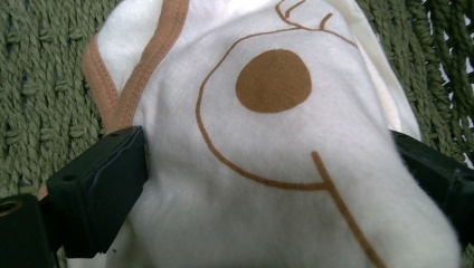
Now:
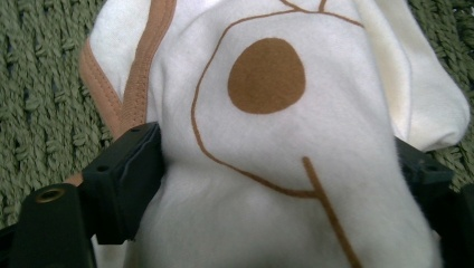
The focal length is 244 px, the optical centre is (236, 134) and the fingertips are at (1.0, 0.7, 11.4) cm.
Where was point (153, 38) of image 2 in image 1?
[161, 46]
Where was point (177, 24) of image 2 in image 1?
[185, 36]
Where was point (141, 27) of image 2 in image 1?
[150, 33]
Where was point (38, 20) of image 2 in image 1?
[46, 5]
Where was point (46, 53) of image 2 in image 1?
[51, 39]
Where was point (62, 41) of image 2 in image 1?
[69, 30]
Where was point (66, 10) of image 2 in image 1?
[77, 0]
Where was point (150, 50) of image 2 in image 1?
[157, 56]
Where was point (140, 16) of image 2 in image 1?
[150, 22]
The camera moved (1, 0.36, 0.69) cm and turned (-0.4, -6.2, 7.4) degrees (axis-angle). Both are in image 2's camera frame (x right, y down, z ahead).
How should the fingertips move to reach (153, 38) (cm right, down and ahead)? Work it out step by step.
Same point in image 1: (161, 46)
Lens distortion: small
With the camera's turn undone = (161, 46) rotated by (0.4, 6.2, -7.4) degrees = (178, 55)
Disparity in x = 178 - 153 = 25 px
Pixels from centre = 178 - 236 = -58 px
Depth = (focal length × move right - pixels from centre × move ahead) / disparity = (244 × 1 - (-58) × 0.69) / 25 = (244 - (-40.02)) / 25 = 284.02 / 25 = 11.4 cm
Right of the camera = (x - centre x) × depth / focal length = (153 - 236) × 11.4 / 244 = -3.9 cm
Down from the camera = (y - centre y) × depth / focal length = (38 - 134) × 11.4 / 244 = -4.5 cm
From the fingertips = (right, down, depth) - fingertips = (-3.9, -4.5, 11.4) - (1.0, 0.7, 11.4) = (-4.9, -5.2, 0.0) cm
Would the fingertips close on that exact spot? no
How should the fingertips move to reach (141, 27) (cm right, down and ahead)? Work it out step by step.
Same point in image 1: (150, 33)
Lens distortion: small
With the camera's turn undone = (150, 33) rotated by (0.4, 6.2, -7.4) degrees = (167, 44)
Disparity in x = 167 - 141 = 26 px
Pixels from centre = 167 - 236 = -69 px
Depth = (focal length × move right - pixels from centre × move ahead) / disparity = (244 × 1 - (-69) × 0.69) / 26 = (244 - (-47.61)) / 26 = 291.61 / 26 = 11.2 cm
Right of the camera = (x - centre x) × depth / focal length = (141 - 236) × 11.2 / 244 = -4.4 cm
Down from the camera = (y - centre y) × depth / focal length = (27 - 134) × 11.2 / 244 = -4.9 cm
From the fingertips = (right, down, depth) - fingertips = (-4.4, -4.9, 11.2) - (1.0, 0.7, 11.4) = (-5.4, -5.6, -0.2) cm
Would the fingertips close on that exact spot? no
